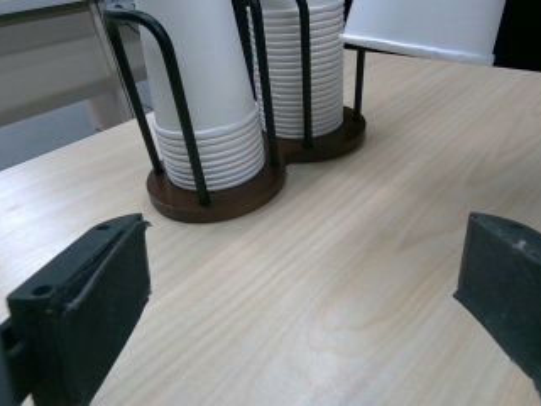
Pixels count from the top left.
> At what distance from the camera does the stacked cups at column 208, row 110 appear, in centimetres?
The stacked cups at column 208, row 110 sits about 22.6 centimetres away.
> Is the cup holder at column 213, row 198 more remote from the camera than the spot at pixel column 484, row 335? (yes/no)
Yes.
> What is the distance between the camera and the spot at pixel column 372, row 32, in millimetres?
Roughly 162 millimetres from the viewpoint.
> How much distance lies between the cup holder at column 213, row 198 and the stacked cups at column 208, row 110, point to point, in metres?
Close to 0.058 metres.
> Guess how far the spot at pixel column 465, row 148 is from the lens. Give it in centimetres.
I'd estimate 29.8 centimetres.
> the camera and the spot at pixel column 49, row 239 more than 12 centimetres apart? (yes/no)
Yes.
